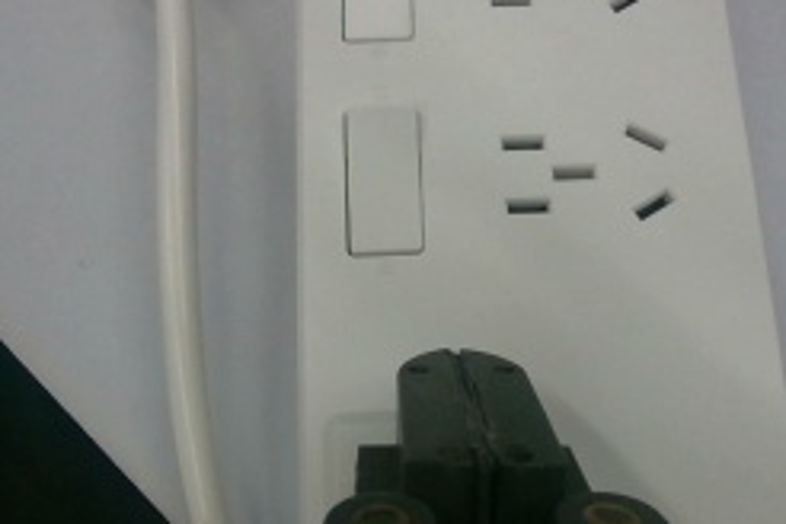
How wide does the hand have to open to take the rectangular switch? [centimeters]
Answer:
1.4 cm
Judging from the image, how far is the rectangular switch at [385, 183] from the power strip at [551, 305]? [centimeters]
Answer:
3.8 cm
